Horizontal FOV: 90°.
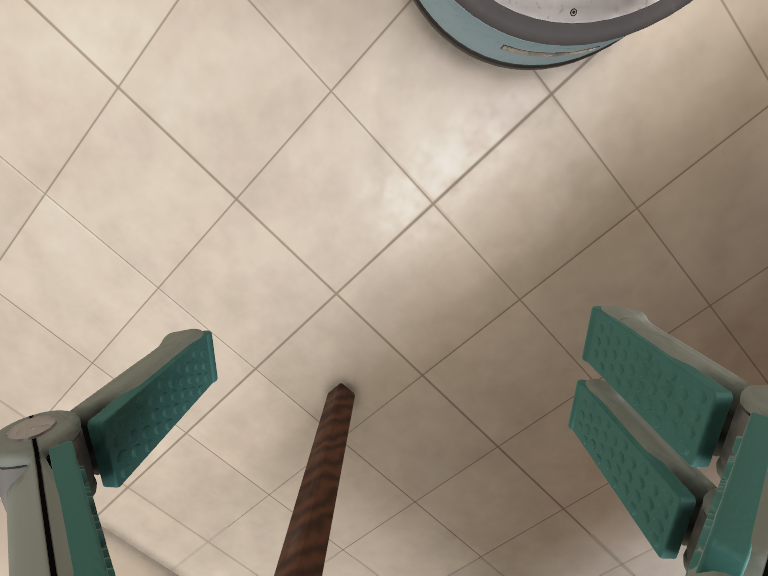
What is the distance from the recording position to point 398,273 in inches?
34.41

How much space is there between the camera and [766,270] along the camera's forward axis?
83.8 cm

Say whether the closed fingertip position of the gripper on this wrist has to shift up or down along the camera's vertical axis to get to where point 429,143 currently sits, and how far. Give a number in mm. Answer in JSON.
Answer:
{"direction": "up", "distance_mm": 316}

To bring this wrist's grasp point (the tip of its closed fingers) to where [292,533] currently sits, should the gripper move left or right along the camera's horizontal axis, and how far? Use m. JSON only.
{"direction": "left", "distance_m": 0.150}

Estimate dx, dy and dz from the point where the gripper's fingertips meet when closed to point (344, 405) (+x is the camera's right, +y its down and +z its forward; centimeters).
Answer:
(-9.7, 25.5, 78.6)

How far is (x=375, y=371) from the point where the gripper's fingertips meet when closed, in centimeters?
85.8

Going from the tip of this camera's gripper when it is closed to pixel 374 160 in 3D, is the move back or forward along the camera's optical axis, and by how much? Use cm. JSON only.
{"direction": "forward", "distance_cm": 66.4}

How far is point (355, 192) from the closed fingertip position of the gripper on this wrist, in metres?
0.727

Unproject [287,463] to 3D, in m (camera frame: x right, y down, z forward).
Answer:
(-0.271, 0.493, 1.080)

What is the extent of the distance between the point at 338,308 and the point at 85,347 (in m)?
0.661

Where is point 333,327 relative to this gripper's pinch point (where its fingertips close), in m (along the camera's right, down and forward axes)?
(-0.125, 0.071, 0.800)

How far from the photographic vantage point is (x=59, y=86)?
2.519 feet

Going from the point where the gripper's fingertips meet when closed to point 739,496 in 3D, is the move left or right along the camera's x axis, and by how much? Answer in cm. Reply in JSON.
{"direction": "right", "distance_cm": 4.3}

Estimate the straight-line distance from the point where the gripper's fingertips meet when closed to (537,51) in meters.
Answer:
0.608

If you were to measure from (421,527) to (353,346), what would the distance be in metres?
0.632

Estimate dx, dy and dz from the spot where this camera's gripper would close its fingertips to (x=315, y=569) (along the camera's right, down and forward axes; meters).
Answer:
(-0.105, 0.391, 0.439)

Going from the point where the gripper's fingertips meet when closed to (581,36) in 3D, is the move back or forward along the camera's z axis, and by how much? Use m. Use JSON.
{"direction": "forward", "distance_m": 0.372}

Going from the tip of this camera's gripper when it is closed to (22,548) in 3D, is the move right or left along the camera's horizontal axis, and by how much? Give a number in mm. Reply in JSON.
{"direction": "left", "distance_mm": 59}

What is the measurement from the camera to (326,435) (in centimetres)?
79.9

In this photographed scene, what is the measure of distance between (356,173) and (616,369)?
75.5 cm
